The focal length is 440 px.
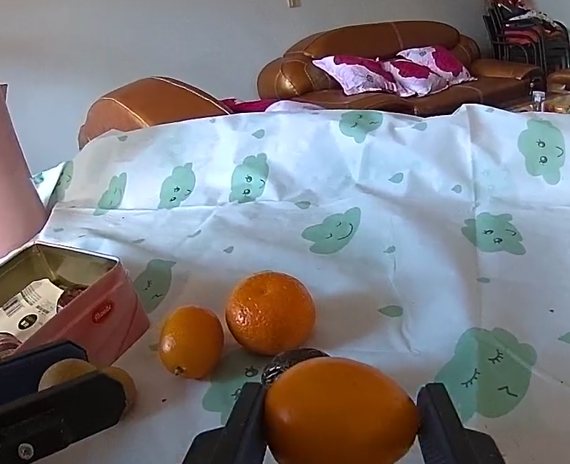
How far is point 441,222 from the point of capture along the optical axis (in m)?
0.32

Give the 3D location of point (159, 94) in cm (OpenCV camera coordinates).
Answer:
(-44.7, -48.6, 145.3)

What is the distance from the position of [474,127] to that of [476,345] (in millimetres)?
249

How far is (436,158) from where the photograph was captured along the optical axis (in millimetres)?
373

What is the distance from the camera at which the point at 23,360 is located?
0.13m

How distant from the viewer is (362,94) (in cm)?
231.8

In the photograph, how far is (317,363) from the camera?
0.358 feet

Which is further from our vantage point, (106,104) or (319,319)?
(106,104)

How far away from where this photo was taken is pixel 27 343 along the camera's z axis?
7.97 inches

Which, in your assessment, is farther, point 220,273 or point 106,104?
point 106,104

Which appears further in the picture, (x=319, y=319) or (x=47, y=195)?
(x=47, y=195)

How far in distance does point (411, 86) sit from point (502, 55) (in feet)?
5.76

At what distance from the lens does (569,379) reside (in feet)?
0.54

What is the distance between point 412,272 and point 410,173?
0.14 m

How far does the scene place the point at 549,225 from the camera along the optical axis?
0.956ft

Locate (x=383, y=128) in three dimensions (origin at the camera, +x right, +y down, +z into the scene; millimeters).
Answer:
(91, -100, 404)

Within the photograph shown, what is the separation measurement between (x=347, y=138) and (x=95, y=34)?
2.36 metres
